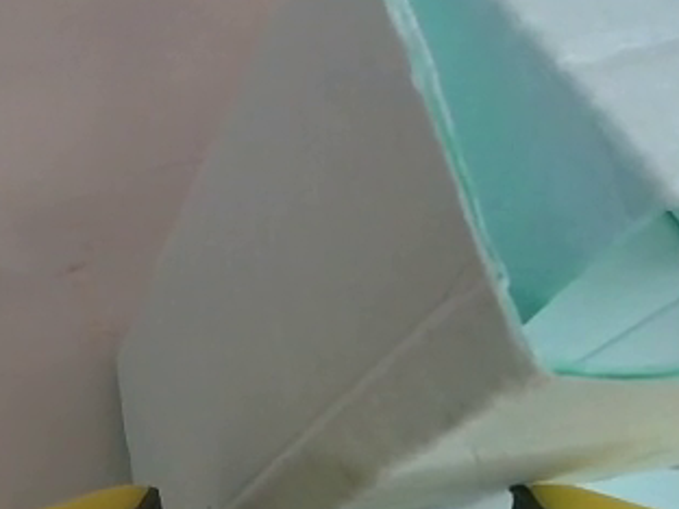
Q1. does the point at [640, 281] sit closer to the lens than the point at [77, 55] does
A1. no

Q2. How far off is the point at [175, 209] from whoever took this picture?
A2. In this image, the depth of the point at [175, 209] is roughly 16.3 cm.

Q3. Estimate the distance between the camera and the point at [251, 185].
A3. The distance between the camera and the point at [251, 185] comes out to 9.1 cm.

Q4. closer to camera: the point at [231, 75] or the point at [316, 440]?
A4. Between the point at [231, 75] and the point at [316, 440], the lens is nearest to the point at [316, 440].

Q5. So how far away from us is the point at [268, 212] in this picture?
A5. In this image, the depth of the point at [268, 212] is roughly 8.8 cm.

Q6. Based on this photo, what's the distance between the point at [77, 55] and the point at [251, 185]?
A6. A string stretched from the point at [77, 55] to the point at [251, 185] would measure 9.0 cm.

